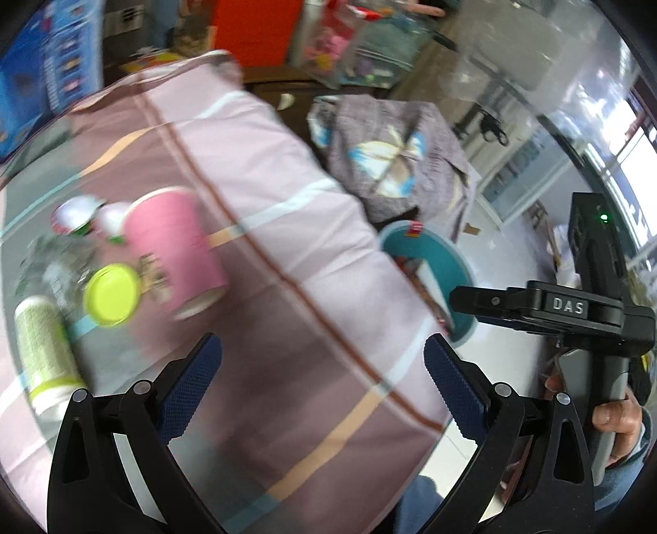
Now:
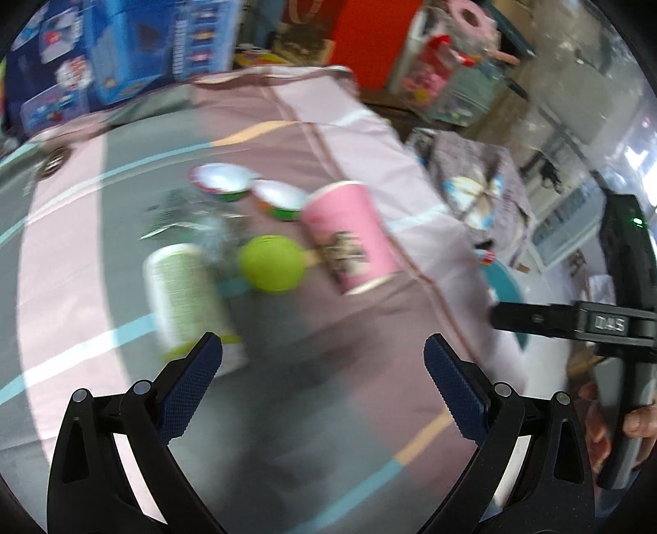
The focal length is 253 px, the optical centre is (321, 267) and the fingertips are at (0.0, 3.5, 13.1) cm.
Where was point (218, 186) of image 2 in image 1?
[70, 224]
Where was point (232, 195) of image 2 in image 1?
[82, 230]
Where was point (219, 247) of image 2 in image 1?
[62, 291]
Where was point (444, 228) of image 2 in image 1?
[325, 209]
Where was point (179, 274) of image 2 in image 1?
[26, 329]
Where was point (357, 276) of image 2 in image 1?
[168, 302]
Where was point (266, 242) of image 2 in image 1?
[103, 275]
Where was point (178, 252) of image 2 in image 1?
[26, 306]
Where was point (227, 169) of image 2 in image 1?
[82, 201]
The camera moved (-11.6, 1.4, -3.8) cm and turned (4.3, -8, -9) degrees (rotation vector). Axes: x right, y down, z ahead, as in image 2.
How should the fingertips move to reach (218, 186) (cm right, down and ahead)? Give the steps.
Match in image 1: (70, 224)
Lens distortion: too large to triangulate
Estimated depth ≈ 23.1 cm
Right of the camera ≈ -10.3 cm
Down from the camera ≈ -8.2 cm
From the fingertips = (right, down, depth) − fingertips = (-10.3, -8.2, 23.1) − (0.0, 3.5, 13.1) = (-10.3, -11.7, 10.0) cm
Between the fingers? no
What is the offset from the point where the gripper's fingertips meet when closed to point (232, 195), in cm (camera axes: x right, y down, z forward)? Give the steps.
Match in image 1: (82, 230)
Lens distortion: too large to triangulate
Estimated depth ≈ 23.3 cm
Right of the camera ≈ -8.8 cm
Down from the camera ≈ -7.1 cm
From the fingertips = (right, down, depth) − fingertips = (-8.8, -7.1, 23.3) − (0.0, 3.5, 13.1) = (-8.8, -10.6, 10.2) cm
Between the fingers? no
